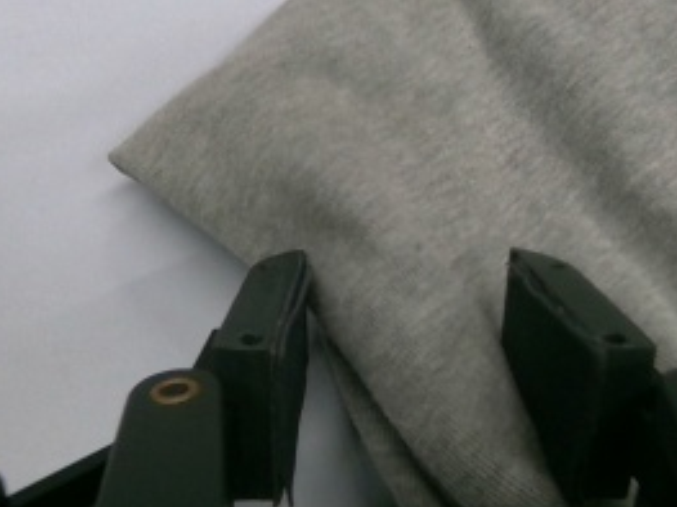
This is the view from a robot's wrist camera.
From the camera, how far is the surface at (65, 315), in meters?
0.116
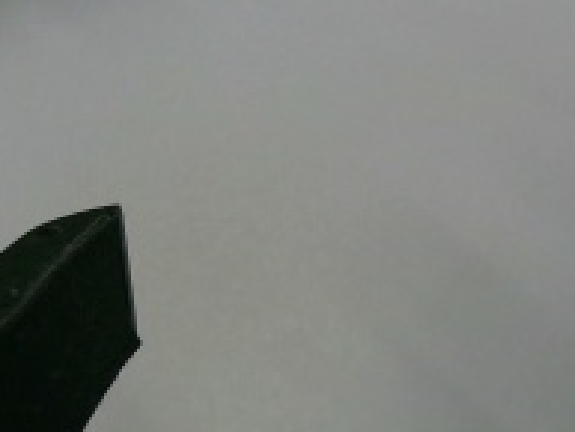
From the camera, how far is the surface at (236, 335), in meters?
0.211
